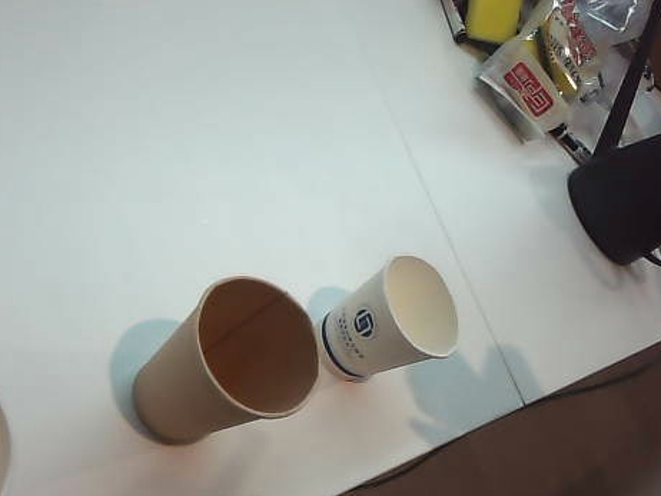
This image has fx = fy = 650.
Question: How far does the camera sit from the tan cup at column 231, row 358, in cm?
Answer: 37.6 cm

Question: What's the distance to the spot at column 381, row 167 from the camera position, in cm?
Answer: 63.1 cm

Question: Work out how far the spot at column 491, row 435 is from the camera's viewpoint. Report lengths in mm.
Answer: 1744 mm

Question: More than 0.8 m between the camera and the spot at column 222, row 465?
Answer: no

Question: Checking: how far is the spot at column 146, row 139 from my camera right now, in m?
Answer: 0.455 m

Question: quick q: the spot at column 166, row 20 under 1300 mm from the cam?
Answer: yes

